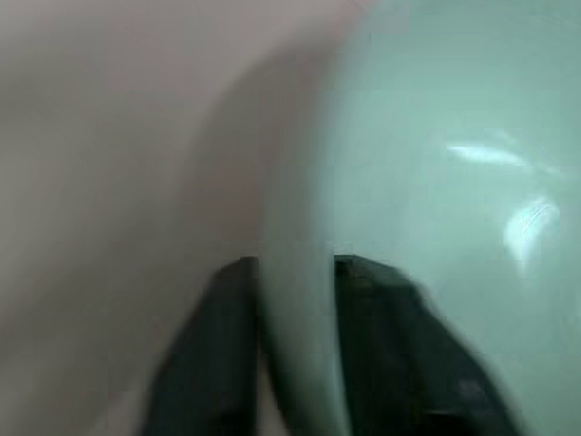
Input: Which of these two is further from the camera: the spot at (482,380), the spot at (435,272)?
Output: spot at (435,272)
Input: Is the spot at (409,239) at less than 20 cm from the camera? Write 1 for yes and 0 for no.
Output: 1
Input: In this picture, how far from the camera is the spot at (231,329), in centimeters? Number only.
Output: 6.4
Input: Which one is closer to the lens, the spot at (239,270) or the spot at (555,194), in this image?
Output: spot at (239,270)
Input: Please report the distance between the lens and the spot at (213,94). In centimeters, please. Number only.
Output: 12.2
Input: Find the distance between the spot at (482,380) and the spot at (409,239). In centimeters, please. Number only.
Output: 6.2
